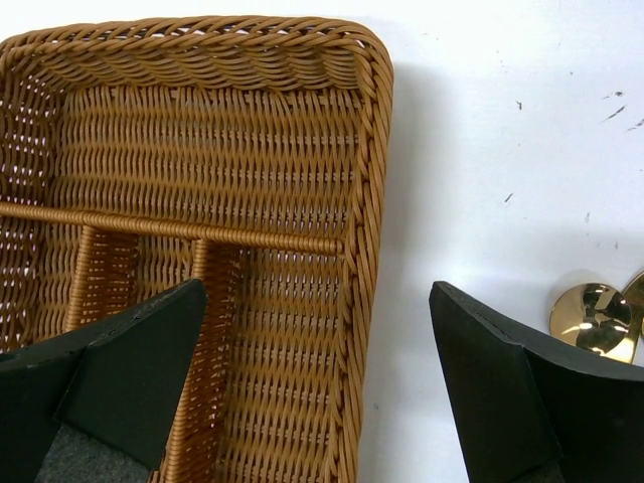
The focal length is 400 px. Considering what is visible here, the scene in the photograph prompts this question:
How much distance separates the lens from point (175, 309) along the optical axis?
0.402 feet

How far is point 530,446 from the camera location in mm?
74

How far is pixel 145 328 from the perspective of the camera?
10.3 centimetres

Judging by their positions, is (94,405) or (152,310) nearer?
(94,405)

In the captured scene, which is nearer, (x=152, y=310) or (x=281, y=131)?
(x=152, y=310)

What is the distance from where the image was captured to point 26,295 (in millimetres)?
310

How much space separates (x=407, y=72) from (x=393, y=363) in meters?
0.196

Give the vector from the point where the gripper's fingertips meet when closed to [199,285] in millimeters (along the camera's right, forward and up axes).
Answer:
(-43, -3, 2)

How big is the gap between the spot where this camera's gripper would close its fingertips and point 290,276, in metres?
0.125

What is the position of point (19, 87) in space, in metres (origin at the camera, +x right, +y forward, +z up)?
(-0.231, 0.290, 0.113)

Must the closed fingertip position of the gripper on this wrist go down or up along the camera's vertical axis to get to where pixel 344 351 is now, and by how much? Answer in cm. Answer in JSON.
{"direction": "down", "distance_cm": 4.0}

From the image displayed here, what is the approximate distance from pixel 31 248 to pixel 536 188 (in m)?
0.374

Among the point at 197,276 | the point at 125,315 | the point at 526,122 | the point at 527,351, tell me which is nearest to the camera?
the point at 527,351

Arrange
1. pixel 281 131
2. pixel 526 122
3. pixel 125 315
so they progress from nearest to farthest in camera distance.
pixel 125 315, pixel 526 122, pixel 281 131

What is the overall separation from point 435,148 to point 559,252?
0.330 feet

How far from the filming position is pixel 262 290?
0.909 ft

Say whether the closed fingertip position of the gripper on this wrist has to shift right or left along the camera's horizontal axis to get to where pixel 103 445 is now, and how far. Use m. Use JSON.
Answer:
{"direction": "left", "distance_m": 0.044}

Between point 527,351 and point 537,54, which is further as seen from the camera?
point 537,54

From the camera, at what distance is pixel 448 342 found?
0.127 metres

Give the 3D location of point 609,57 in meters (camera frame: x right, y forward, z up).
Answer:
(0.171, 0.240, 0.111)

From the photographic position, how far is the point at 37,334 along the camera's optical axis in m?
0.314

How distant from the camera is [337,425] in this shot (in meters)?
0.207

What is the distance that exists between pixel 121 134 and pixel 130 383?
10.67 inches

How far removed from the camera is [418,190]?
10.32 inches

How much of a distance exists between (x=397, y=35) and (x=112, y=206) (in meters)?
0.250

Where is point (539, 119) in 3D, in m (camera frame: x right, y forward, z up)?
(0.132, 0.247, 0.075)
